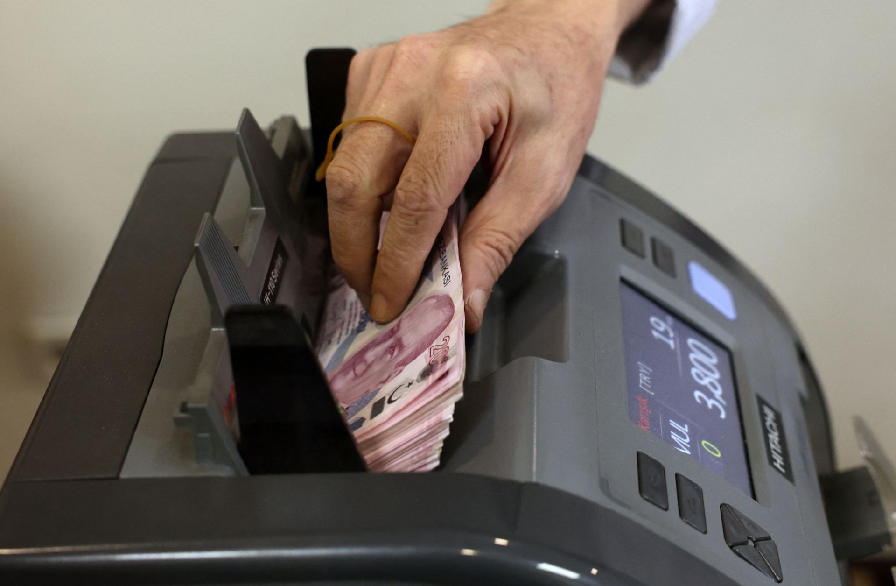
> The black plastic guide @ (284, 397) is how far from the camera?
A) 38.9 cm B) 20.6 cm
A
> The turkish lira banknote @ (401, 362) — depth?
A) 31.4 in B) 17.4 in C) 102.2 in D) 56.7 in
B
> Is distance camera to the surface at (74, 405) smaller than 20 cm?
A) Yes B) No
B
